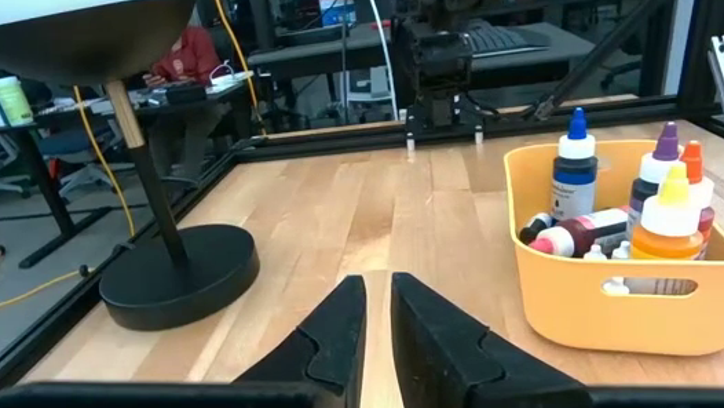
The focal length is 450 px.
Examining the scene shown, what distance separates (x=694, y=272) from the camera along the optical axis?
0.251 m

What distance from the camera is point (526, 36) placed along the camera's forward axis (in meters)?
1.241

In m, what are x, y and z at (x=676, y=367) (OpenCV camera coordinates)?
(0.195, 0.101, 0.281)

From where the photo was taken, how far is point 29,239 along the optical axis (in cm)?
246.4

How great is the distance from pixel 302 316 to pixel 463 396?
0.324m

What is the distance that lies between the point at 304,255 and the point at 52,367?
239 millimetres

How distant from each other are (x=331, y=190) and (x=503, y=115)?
0.328 meters

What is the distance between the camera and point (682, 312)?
265 millimetres

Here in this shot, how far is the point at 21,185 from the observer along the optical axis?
9.952 feet

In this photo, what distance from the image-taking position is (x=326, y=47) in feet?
3.513

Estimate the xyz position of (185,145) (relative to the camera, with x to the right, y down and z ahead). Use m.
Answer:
(-0.820, -0.270, 2.026)

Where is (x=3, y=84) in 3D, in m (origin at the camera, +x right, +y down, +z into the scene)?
(-1.528, -0.508, 1.815)

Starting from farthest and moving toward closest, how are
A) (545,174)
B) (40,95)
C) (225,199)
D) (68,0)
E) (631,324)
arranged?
(40,95), (225,199), (545,174), (631,324), (68,0)

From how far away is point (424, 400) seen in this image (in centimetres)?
7.6

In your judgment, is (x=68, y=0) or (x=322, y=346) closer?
(x=322, y=346)

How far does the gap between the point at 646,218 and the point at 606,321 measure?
68 mm

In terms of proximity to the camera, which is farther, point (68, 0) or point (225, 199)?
point (225, 199)

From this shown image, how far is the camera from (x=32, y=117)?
6.167 feet

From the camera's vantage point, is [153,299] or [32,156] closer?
[153,299]

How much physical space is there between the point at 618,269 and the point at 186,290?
1.073 feet

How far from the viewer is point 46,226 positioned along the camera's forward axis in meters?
2.611

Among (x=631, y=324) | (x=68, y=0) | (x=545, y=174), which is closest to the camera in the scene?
(x=68, y=0)

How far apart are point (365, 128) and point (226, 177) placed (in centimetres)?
26.2
